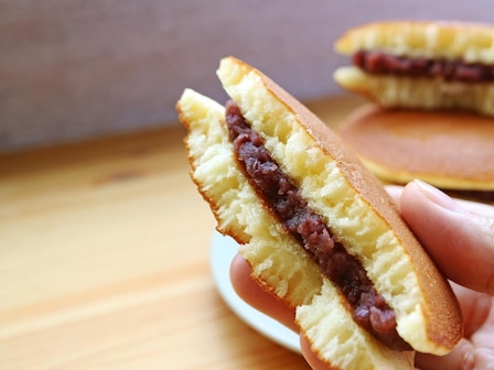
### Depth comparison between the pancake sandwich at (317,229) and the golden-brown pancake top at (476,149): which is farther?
Looks like the golden-brown pancake top.

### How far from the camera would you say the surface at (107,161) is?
Somewhere near 0.45 m.

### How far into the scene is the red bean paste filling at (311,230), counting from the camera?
0.25 m, roughly.

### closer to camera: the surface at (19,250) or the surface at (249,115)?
The surface at (249,115) is nearer.

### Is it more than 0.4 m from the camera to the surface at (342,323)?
No.

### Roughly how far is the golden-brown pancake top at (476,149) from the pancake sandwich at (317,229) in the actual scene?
0.13 m or so.

